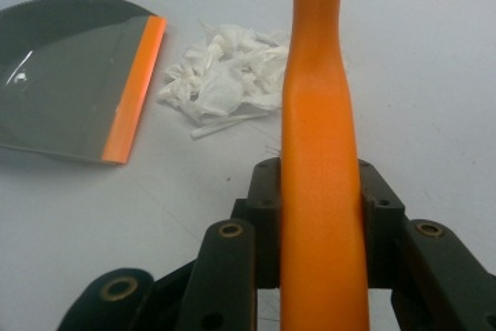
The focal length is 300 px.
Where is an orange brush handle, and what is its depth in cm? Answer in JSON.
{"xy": [324, 286], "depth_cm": 7.3}
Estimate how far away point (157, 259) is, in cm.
18.6
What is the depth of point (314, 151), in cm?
9.3
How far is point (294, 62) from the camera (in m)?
0.12
